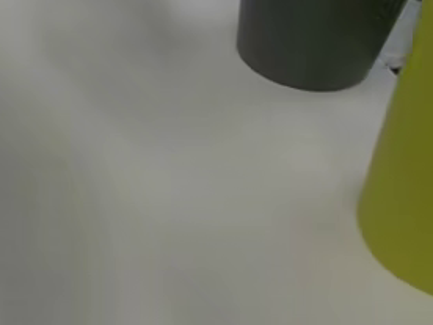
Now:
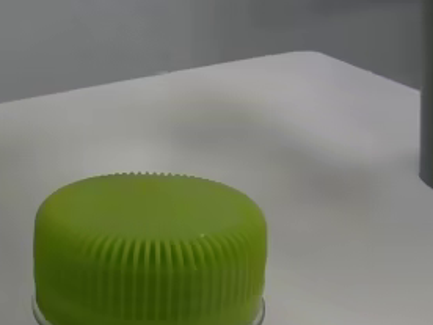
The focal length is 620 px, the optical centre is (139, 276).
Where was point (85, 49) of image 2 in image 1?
out of view
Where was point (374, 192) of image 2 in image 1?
[193, 53]
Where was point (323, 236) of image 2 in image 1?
[142, 90]
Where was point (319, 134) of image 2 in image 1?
out of view
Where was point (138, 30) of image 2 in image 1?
out of view
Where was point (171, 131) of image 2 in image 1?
out of view
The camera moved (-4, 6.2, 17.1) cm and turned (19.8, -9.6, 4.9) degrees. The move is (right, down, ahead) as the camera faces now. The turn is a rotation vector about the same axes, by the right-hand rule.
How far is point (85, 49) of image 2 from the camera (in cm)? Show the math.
In image 1: out of view, so can't triangulate
Depth by eye ≈ 178.0 cm
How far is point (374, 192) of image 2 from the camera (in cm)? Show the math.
In image 1: (193, 53)
Lens distortion: small
Without the rotation = (193, 53) rotated by (-19.8, 9.6, -4.9) degrees = (285, 266)
Shift in x = 285 − 374 = -89 px
Pixels from centre = 285 − 139 = 146 px
Depth = (focal length × move right − pixels from centre × move ahead) / shift = (620 × (-4) − 146 × 17.1) / (-89) = (-2480 − 2496.6) / (-89) = -4976.6 / (-89) = 55.9 cm
